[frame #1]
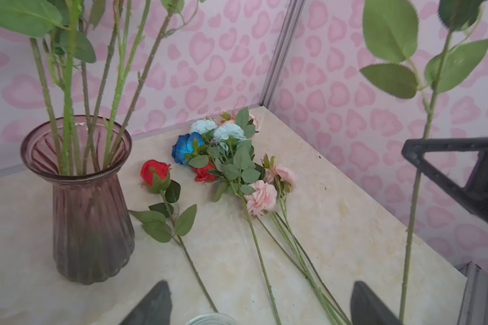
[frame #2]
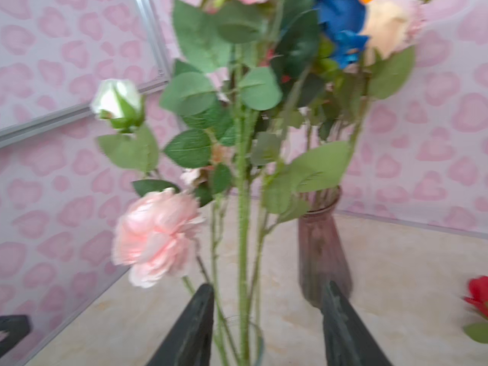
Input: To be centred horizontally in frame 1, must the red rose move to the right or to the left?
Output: right
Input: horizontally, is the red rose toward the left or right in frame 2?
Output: right
